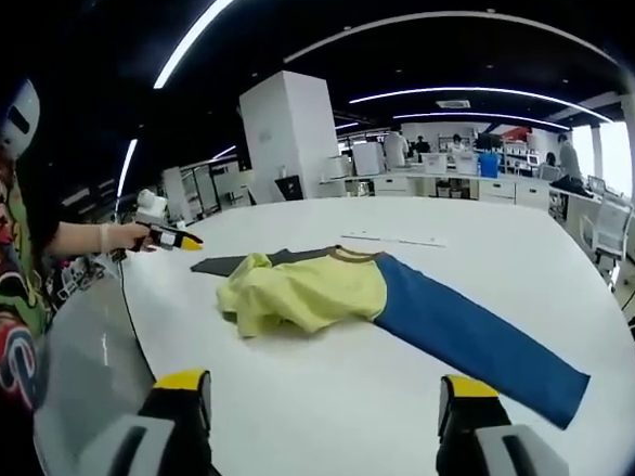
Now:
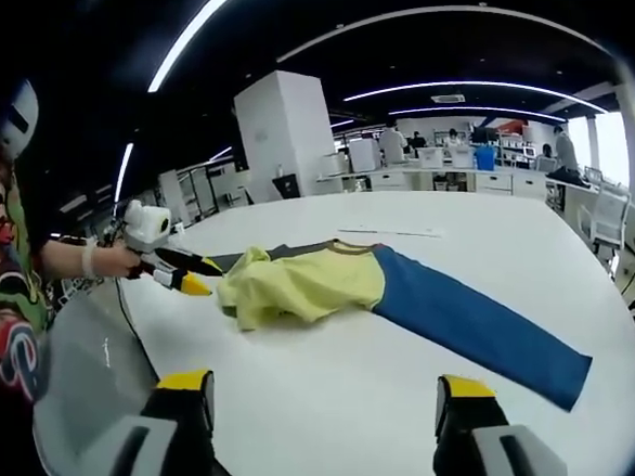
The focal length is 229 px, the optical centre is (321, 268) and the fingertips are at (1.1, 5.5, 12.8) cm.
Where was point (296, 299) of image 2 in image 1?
[298, 309]
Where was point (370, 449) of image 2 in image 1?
[366, 459]
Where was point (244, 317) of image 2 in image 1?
[244, 323]
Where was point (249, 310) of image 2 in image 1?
[250, 317]
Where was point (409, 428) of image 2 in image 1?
[408, 437]
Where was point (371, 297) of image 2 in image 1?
[372, 308]
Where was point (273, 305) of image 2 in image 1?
[274, 313]
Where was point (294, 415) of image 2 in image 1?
[291, 424]
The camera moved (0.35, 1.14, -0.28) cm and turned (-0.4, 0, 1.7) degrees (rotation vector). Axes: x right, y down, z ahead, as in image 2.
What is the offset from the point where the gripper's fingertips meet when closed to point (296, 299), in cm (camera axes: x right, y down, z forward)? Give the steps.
Match in image 1: (298, 309)
Lens distortion: small
Corrected for the turn = (298, 309) rotated by (0.4, 0, -1.7) degrees = (299, 308)
Disparity in y = 308 − 299 = 9 px, too small to triangulate
Depth ≈ 31.4 cm
Right of the camera = (x − centre x) × depth / focal length = (296 − 321) × 31.4 / 229 = -3.4 cm
Down from the camera = (y − centre y) × depth / focal length = (299 − 268) × 31.4 / 229 = 4.3 cm
Offset = (right, down, depth) − fingertips = (-3.4, 4.3, 31.4) − (1.1, 5.5, 12.8) = (-4.5, -1.2, 18.6) cm
Would the fingertips close on that exact spot? no
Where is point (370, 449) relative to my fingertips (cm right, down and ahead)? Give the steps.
Match in image 1: (366, 459)
Lens distortion: too large to triangulate
Depth ≈ 14.4 cm
Right of the camera ≈ 4.1 cm
Down from the camera ≈ 15.1 cm
Offset = (right, down, depth) − fingertips = (4.1, 15.1, 14.4) − (1.1, 5.5, 12.8) = (3.0, 9.6, 1.6) cm
Would the fingertips close on that exact spot? no
